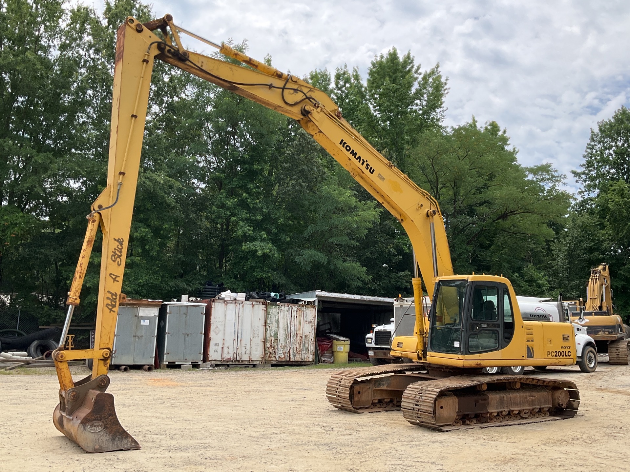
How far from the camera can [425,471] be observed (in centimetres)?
603

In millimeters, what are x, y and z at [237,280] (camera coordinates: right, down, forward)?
(-3658, 2111, 25922)

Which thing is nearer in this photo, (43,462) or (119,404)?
(43,462)

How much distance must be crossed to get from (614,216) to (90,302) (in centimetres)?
3306

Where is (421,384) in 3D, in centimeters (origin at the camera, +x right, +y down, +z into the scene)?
(168, 236, 870)

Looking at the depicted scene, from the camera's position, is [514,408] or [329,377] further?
[329,377]

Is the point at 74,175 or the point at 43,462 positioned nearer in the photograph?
the point at 43,462

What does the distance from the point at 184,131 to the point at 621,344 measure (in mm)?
21722

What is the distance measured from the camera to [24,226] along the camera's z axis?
2128cm

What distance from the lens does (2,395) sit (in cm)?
1138

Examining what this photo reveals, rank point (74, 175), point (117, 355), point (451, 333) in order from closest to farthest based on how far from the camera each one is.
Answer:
point (451, 333) → point (117, 355) → point (74, 175)

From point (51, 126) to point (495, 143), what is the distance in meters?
23.2

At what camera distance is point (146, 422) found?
854cm

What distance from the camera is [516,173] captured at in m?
31.7

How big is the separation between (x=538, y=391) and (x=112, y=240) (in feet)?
25.1

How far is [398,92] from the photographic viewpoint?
125 feet

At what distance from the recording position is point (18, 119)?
2291cm

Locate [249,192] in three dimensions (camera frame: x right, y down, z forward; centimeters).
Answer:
(-316, -209, 2644)

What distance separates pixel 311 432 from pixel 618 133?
44.8m

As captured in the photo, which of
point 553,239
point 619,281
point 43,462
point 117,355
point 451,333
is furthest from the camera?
point 553,239

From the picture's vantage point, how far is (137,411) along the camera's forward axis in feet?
31.7

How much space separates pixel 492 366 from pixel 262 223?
18.0 metres

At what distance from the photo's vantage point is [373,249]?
30.8 metres
